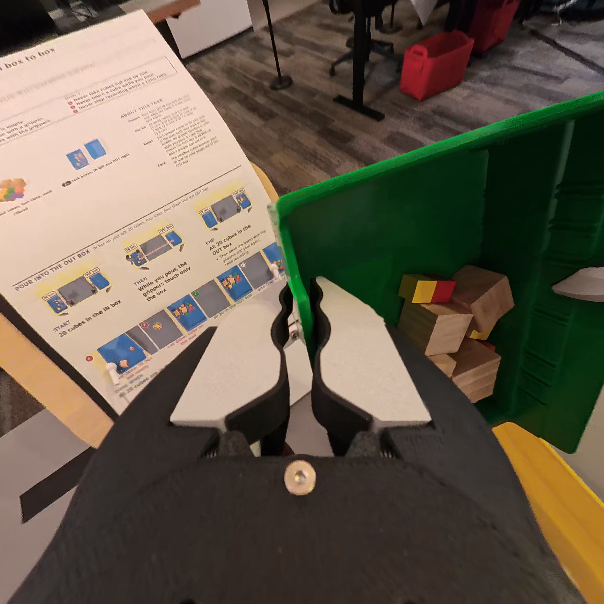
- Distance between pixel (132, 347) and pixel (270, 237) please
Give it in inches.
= 8.0
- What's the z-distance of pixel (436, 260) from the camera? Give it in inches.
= 8.6
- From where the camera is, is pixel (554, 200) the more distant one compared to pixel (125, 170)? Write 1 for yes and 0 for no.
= 0
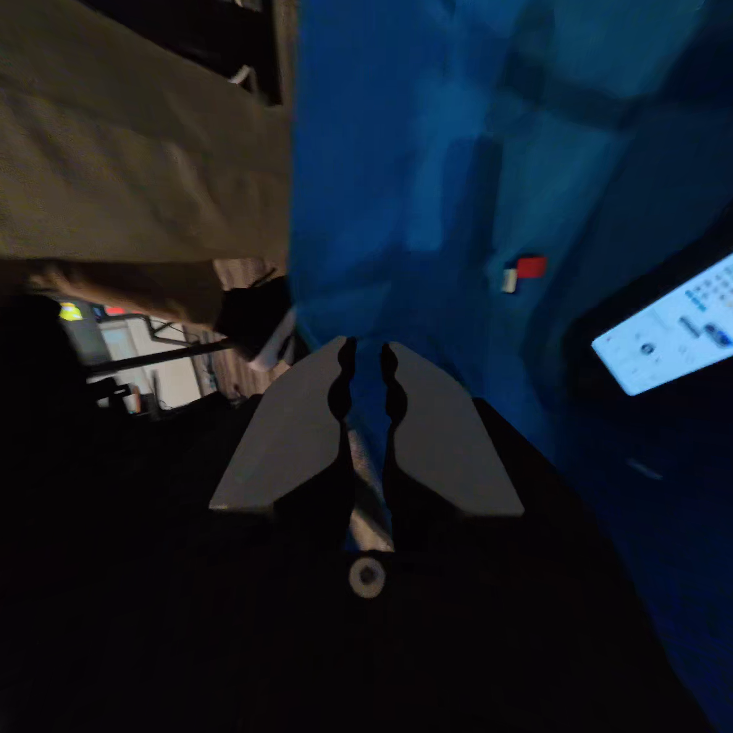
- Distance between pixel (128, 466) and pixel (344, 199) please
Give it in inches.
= 15.0
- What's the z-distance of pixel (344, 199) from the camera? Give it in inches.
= 7.9
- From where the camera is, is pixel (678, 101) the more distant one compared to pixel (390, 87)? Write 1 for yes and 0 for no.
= 1
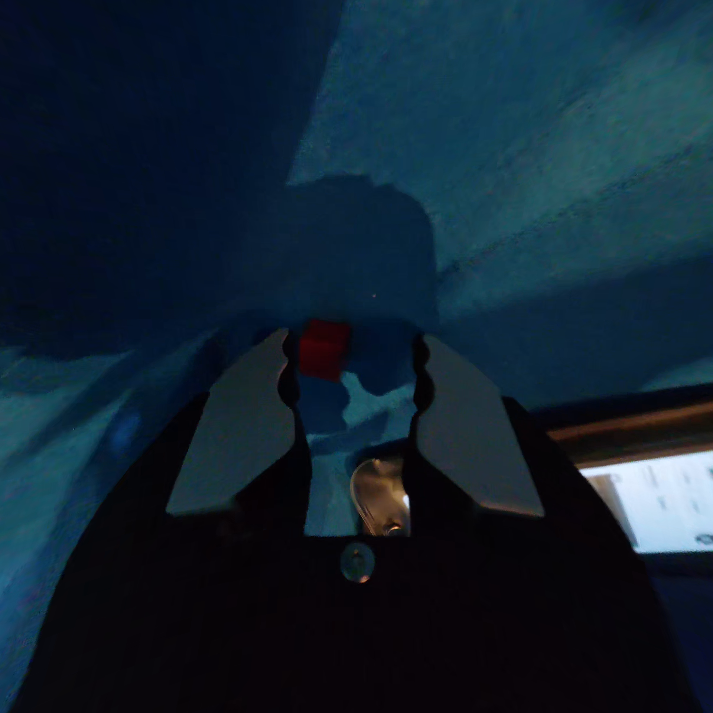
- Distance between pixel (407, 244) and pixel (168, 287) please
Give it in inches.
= 3.8
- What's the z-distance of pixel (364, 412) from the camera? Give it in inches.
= 6.5
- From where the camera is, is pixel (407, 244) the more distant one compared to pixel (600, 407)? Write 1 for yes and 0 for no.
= 0
